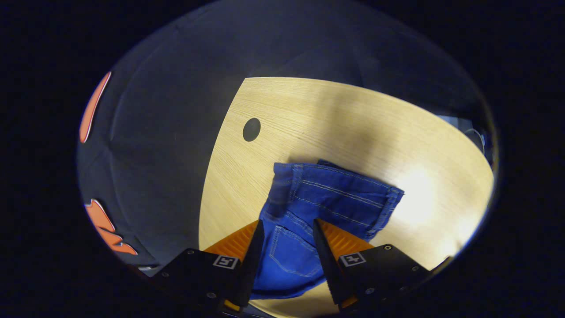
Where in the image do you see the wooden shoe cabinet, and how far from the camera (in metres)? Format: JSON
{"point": null, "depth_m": null}
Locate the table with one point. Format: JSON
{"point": [335, 115]}
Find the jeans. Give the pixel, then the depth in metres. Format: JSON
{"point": [326, 194], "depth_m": 0.170}
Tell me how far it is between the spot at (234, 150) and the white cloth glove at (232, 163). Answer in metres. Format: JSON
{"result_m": null}
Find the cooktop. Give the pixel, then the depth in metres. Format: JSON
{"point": null, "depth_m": null}
